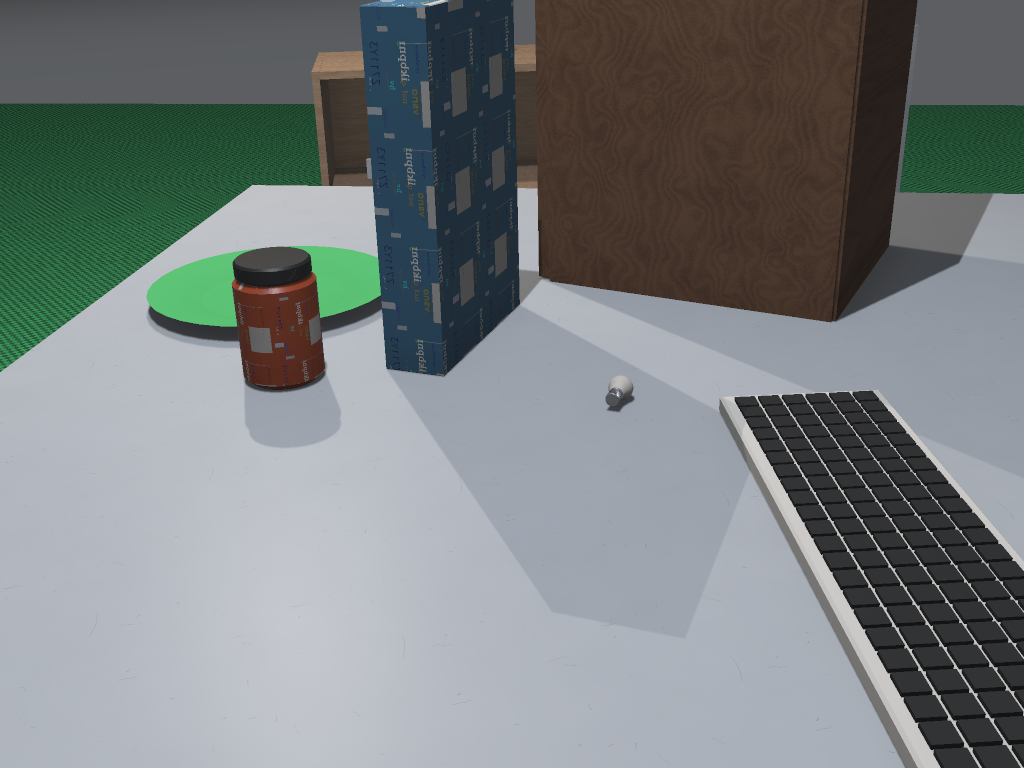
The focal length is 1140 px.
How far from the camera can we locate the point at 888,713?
1.875 ft

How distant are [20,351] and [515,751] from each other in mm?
2435

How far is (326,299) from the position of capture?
117.2 cm

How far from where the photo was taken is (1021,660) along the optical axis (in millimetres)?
599

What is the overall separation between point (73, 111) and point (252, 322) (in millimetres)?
5087

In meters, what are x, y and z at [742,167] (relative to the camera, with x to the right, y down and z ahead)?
(0.217, -0.204, 1.075)

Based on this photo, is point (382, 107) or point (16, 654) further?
point (382, 107)

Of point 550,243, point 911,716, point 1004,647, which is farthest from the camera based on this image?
point 550,243

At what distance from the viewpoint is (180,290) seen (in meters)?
1.187

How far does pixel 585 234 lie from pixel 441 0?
1.109 ft

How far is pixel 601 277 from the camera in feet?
3.901

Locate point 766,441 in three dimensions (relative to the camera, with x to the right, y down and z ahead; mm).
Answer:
(186, 42, 833)

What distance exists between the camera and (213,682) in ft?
2.048

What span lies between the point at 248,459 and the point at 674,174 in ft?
1.662

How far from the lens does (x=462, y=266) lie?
100.2cm

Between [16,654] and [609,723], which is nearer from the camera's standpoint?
[609,723]

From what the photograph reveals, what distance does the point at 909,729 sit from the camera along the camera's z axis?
55.7 centimetres
